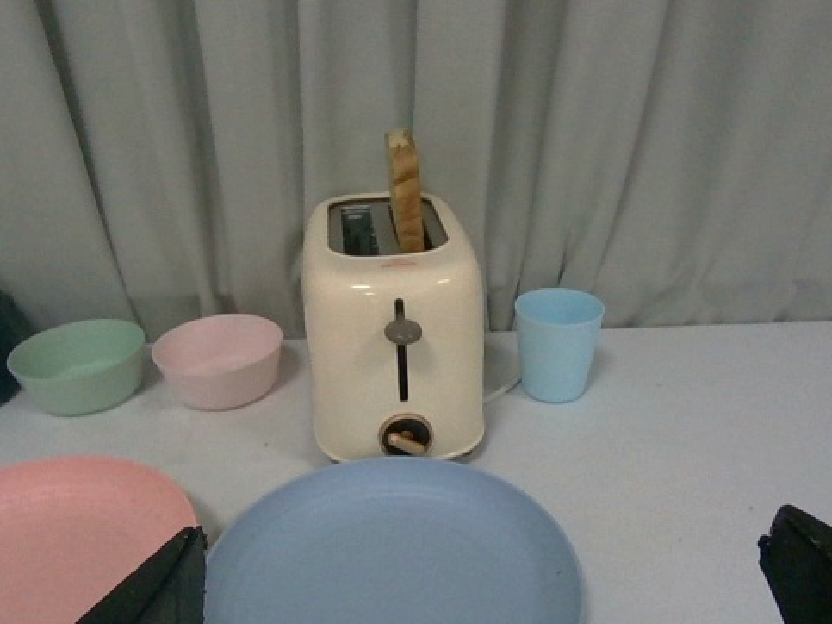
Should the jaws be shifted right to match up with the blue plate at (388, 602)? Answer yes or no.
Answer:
No.
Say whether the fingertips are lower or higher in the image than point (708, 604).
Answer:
Higher.
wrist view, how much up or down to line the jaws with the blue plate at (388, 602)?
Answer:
260 mm down.
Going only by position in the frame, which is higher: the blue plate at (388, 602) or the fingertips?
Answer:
The fingertips.
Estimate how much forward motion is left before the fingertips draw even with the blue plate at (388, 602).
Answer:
219 mm.
